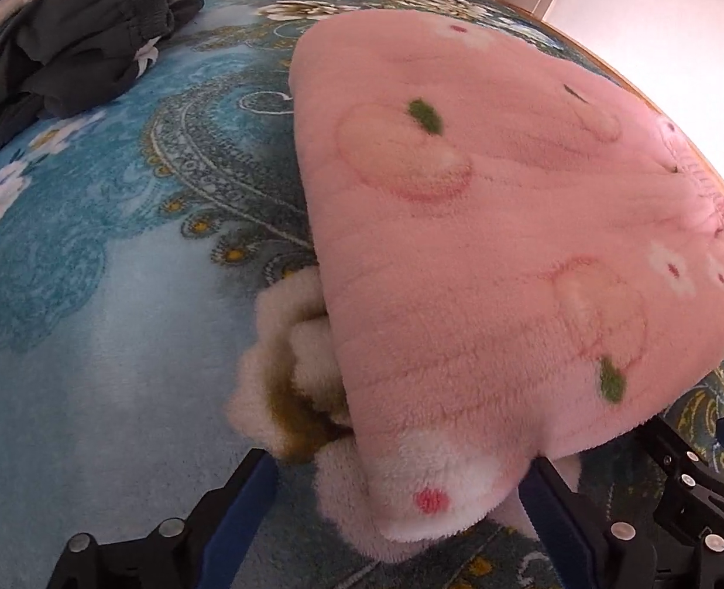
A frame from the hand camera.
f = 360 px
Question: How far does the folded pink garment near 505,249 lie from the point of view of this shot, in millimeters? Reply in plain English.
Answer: Looking through the camera, the folded pink garment near 505,249 is about 97 mm away.

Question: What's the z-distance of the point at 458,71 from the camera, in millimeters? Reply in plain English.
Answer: In camera coordinates, the point at 458,71 has a depth of 125 mm.

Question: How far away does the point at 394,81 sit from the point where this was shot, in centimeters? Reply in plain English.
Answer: The camera is separated from the point at 394,81 by 11.9 cm.

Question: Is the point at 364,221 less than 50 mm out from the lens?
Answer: Nope.

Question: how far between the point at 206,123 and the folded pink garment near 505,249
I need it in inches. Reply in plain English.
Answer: The point at 206,123 and the folded pink garment near 505,249 sit about 8.7 in from each other.

